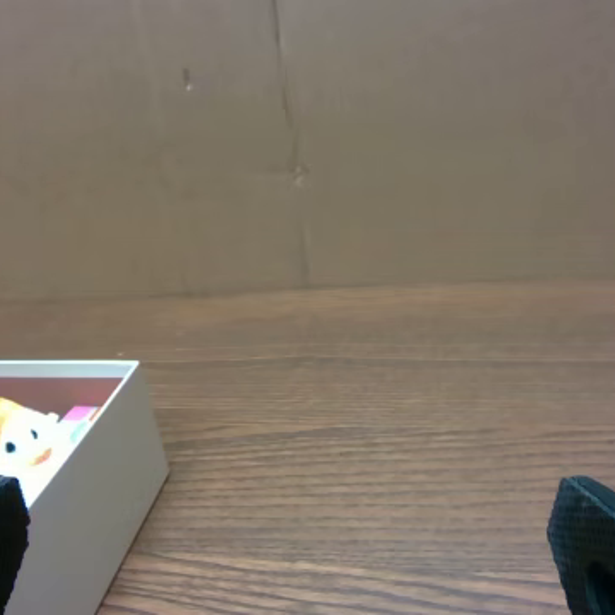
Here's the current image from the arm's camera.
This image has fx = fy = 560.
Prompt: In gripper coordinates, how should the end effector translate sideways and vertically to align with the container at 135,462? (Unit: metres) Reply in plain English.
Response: Aligning the claw with the container at 135,462 in the end effector's frame takes 0.089 m left and 0.156 m down.

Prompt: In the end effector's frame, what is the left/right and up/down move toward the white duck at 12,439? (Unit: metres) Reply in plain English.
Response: To line the gripper up with the white duck at 12,439 in its own frame, it should move 0.147 m left and 0.120 m down.

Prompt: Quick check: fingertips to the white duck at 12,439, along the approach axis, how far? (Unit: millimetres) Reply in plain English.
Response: The axial distance from the jaws to the white duck at 12,439 is 170 mm.

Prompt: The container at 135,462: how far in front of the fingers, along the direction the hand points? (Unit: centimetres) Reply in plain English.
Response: In the gripper's forward direction, the gap from the tips to the container at 135,462 measures 19.5 cm.

